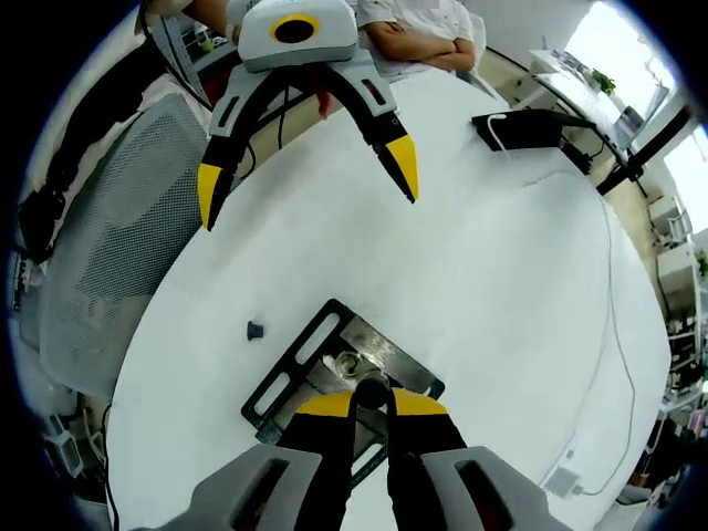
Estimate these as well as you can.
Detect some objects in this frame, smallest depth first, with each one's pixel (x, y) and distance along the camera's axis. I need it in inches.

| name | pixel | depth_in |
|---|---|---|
| small dark plastic cap | [371, 393] | 4.7 |
| small dark plastic cap | [253, 330] | 7.6 |
| black metal bracket | [298, 373] | 7.6 |
| white desk | [495, 280] | 8.9 |

